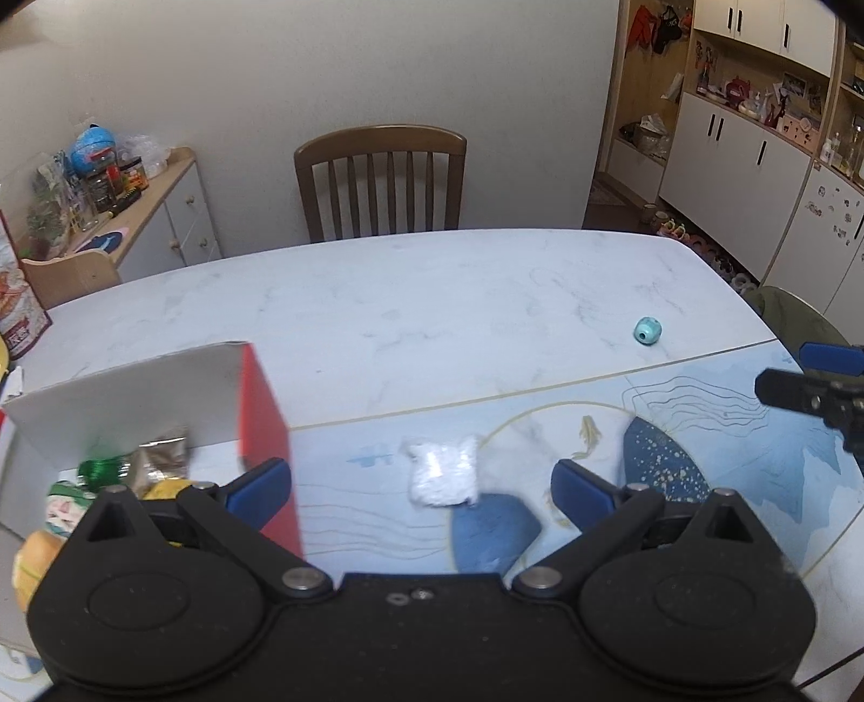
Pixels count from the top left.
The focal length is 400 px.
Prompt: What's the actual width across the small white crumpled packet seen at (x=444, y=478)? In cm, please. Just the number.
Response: 5.0

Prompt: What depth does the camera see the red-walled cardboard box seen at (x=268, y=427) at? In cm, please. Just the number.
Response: 25.9

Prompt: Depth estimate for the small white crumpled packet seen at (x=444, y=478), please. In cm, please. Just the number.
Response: 28.9

